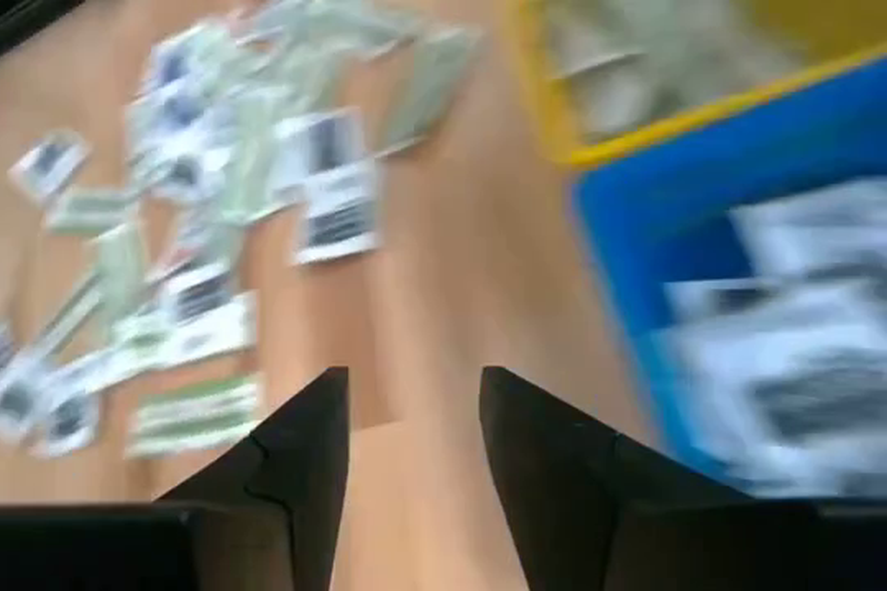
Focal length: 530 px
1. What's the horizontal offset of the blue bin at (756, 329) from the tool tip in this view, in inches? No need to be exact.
5 inches to the right
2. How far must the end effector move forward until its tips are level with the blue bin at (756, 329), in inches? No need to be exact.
Roughly 3 inches
